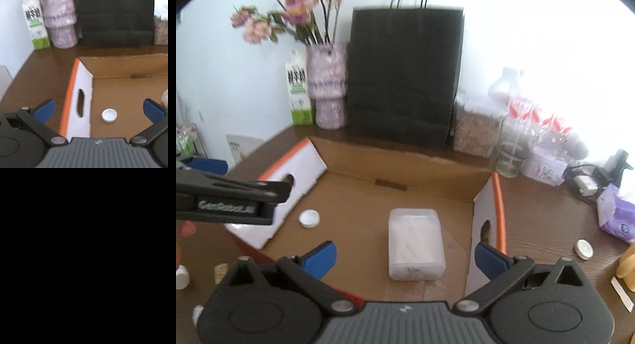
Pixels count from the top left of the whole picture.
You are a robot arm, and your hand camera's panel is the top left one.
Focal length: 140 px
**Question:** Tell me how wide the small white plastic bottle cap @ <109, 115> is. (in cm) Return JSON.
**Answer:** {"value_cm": 3.3}

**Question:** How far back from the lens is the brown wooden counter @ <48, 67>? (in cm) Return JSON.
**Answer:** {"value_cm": 44.1}

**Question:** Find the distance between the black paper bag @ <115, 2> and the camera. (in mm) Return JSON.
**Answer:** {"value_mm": 420}

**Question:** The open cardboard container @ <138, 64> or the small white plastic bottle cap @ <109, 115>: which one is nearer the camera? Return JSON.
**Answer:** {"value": "small white plastic bottle cap"}

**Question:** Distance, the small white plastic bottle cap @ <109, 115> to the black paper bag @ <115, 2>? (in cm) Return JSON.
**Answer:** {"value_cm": 34.2}

